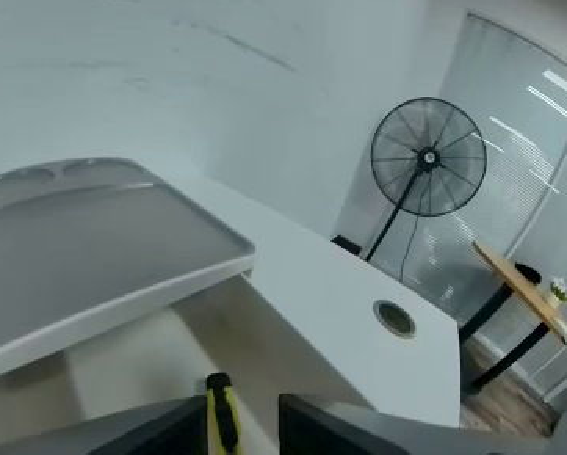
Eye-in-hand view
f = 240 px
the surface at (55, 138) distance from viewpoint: 25 centimetres
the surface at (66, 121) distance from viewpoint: 26 centimetres
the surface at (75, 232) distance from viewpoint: 12 centimetres
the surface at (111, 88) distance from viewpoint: 30 centimetres
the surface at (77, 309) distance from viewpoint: 7 centimetres
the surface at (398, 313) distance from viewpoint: 31 centimetres
